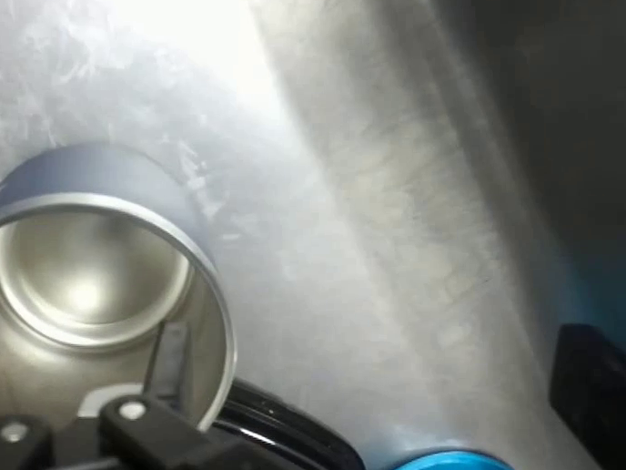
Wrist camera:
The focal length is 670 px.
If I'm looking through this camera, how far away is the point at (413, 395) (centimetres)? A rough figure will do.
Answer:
32 cm
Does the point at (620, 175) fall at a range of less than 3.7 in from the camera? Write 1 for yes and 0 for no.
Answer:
0
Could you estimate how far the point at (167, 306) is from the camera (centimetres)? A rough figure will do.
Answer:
27 cm
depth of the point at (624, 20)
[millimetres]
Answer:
198 mm
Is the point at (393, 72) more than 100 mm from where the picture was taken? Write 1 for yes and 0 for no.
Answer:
1
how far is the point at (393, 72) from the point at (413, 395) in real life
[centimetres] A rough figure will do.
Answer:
15 cm
